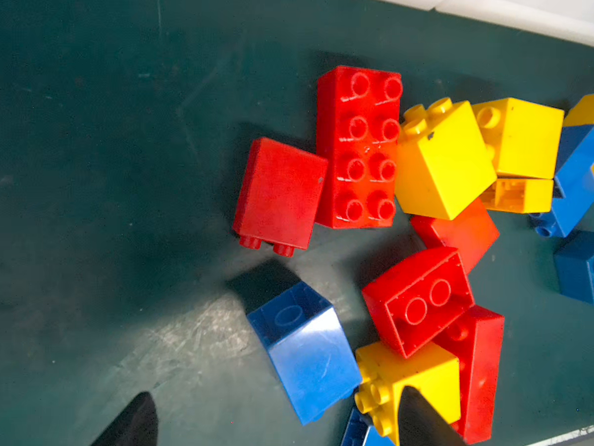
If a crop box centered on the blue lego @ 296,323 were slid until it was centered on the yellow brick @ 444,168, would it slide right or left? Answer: Right.
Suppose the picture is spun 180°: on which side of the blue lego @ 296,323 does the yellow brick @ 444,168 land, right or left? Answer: Left.
